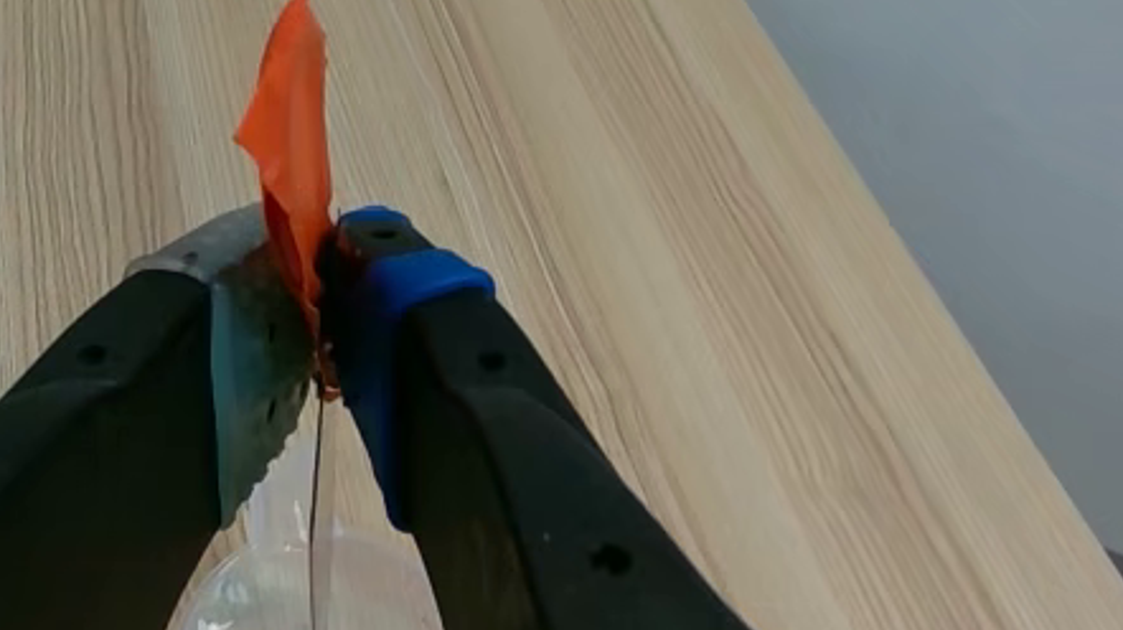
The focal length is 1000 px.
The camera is 41.3 cm above the work surface.
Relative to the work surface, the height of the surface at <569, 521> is 34.9 cm.
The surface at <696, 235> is 0.0 cm above the work surface.
